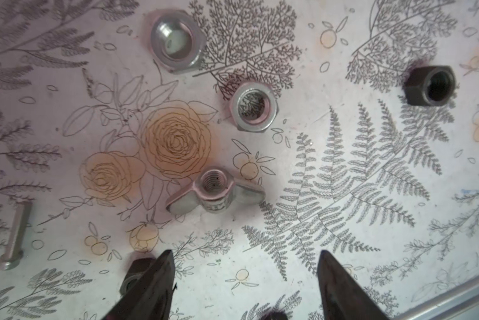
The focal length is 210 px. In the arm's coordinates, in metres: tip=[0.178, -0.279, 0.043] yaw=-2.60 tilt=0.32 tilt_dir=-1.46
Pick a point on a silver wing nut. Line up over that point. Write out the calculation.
Silver wing nut: pixel (213, 191)
Going straight down, the gripper lands at: (241, 217)
Error right in the image: about -0.016 m
Error up in the image: about 0.021 m
Image right, in the arm's axes = (cos(yaw), sin(yaw)) = (cos(-2.60), sin(-2.60)) = (-0.857, -0.516)
Image up, in the arm's axes = (-sin(yaw), cos(yaw)) = (0.516, -0.857)
Move = error right * image right + error up * image up = -0.016 * (-0.857, -0.516) + 0.021 * (0.516, -0.857) = (0.025, -0.010) m
Goal = tip + move = (0.178, -0.279) + (0.025, -0.010) = (0.203, -0.289) m
Length of the move = sqrt(0.025^2 + (-0.010)^2) = 0.027 m
Lined up already (within 0.02 m)? 0.027 >= 0.02, so no
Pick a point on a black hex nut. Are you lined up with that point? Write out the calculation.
Black hex nut: pixel (431, 83)
Going straight down, the gripper lands at: (241, 217)
Error right in the image: about 0.108 m
Error up in the image: about 0.074 m
Image right, in the arm's axes = (cos(yaw), sin(yaw)) = (cos(-2.60), sin(-2.60)) = (-0.857, -0.516)
Image up, in the arm's axes = (-sin(yaw), cos(yaw)) = (0.516, -0.857)
Move = error right * image right + error up * image up = 0.108 * (-0.857, -0.516) + 0.074 * (0.516, -0.857) = (-0.054, -0.119) m
Goal = tip + move = (0.178, -0.279) + (-0.054, -0.119) = (0.124, -0.398) m
Length of the move = sqrt((-0.054)^2 + (-0.119)^2) = 0.131 m
Lined up (within 0.02 m)? 0.131 >= 0.02, so no
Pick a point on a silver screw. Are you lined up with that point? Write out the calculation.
Silver screw: pixel (15, 236)
Going straight down, the gripper lands at: (241, 217)
Error right in the image: about -0.122 m
Error up in the image: about 0.001 m
Image right, in the arm's axes = (cos(yaw), sin(yaw)) = (cos(-2.60), sin(-2.60)) = (-0.857, -0.516)
Image up, in the arm's axes = (-sin(yaw), cos(yaw)) = (0.516, -0.857)
Move = error right * image right + error up * image up = -0.122 * (-0.857, -0.516) + 0.001 * (0.516, -0.857) = (0.105, 0.062) m
Goal = tip + move = (0.178, -0.279) + (0.105, 0.062) = (0.283, -0.217) m
Length of the move = sqrt(0.105^2 + 0.062^2) = 0.122 m
Lined up (within 0.02 m)? 0.122 >= 0.02, so no
